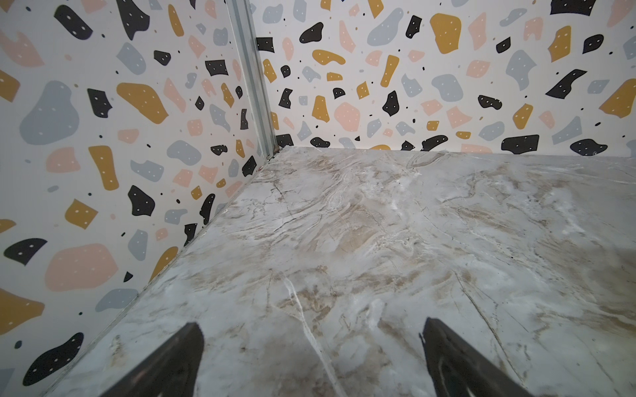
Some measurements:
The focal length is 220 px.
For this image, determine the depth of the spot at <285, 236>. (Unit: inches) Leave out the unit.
11.6

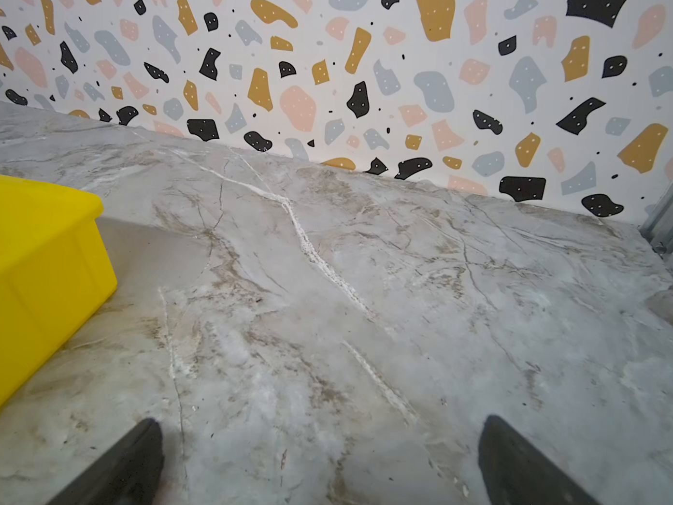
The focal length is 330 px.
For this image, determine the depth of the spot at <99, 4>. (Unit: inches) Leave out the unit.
18.1

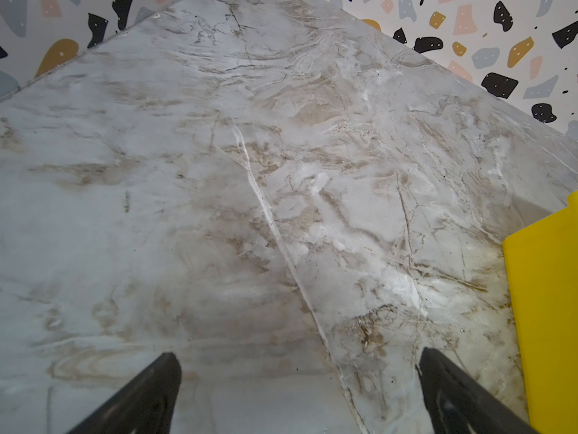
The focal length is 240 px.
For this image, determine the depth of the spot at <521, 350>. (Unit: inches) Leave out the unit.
7.5

